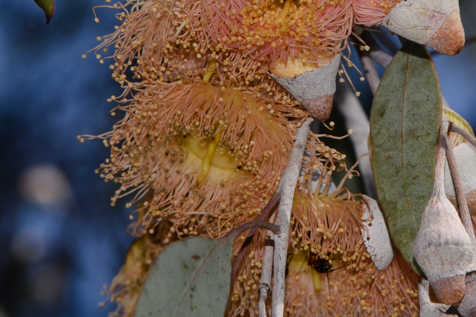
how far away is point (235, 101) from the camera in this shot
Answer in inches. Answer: 11.2 inches
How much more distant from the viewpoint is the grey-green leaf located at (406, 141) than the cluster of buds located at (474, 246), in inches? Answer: 1.5 inches
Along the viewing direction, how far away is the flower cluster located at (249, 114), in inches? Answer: 11.0 inches
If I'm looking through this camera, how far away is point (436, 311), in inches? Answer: 9.2 inches
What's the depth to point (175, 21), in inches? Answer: 10.5 inches
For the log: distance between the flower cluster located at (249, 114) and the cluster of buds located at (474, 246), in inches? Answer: 3.2 inches
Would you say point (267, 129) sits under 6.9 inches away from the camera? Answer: nope
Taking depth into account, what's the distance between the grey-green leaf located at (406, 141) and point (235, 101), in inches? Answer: 2.0 inches
